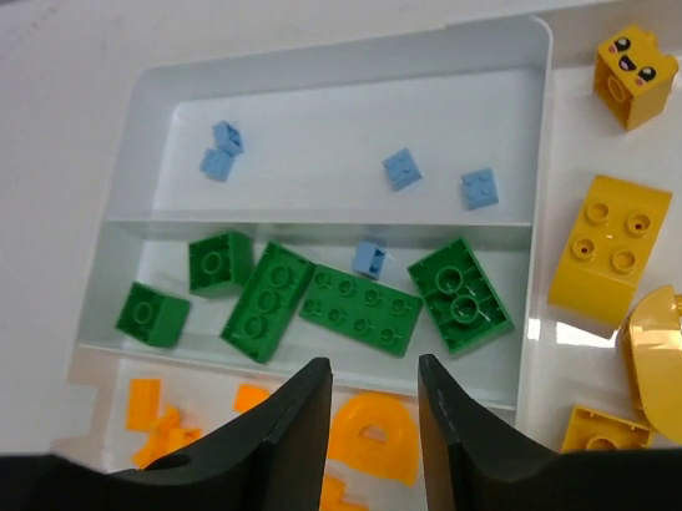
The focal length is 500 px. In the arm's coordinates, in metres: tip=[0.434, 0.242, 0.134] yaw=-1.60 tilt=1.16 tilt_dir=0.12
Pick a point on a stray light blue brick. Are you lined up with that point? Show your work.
Stray light blue brick: at (368, 262)
Spot straight below the gripper: (452, 392)
Error right in the picture ≈ -0.038 m
Error up in the picture ≈ 0.067 m
Picture right, in the arm's axes = (cos(yaw), sin(yaw)) = (cos(-1.60), sin(-1.60)) = (-0.029, -1.000)
Picture up, in the arm's axes = (-sin(yaw), cos(yaw)) = (1.000, -0.029)
Move = error right * picture right + error up * picture up = -0.038 * (-0.029, -1.000) + 0.067 * (1.000, -0.029) = (0.068, 0.036) m
New position = tip + move = (0.434, 0.242) + (0.068, 0.036) = (0.502, 0.278) m
Length of the move = sqrt(0.068^2 + 0.036^2) = 0.077 m
Lined up (within 0.02 m)? 0.077 >= 0.02, so no
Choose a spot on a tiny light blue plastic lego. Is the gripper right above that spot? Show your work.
Tiny light blue plastic lego: at (402, 167)
Spot straight below the gripper: (452, 392)
Error right in the picture ≈ -0.019 m
Error up in the picture ≈ 0.119 m
Picture right, in the arm's axes = (cos(yaw), sin(yaw)) = (cos(-1.60), sin(-1.60)) = (-0.029, -1.000)
Picture up, in the arm's axes = (-sin(yaw), cos(yaw)) = (1.000, -0.029)
Move = error right * picture right + error up * picture up = -0.019 * (-0.029, -1.000) + 0.119 * (1.000, -0.029) = (0.120, 0.016) m
New position = tip + move = (0.434, 0.242) + (0.120, 0.016) = (0.554, 0.258) m
Length of the move = sqrt(0.120^2 + 0.016^2) = 0.121 m
Lined up (within 0.02 m)? 0.121 >= 0.02, so no
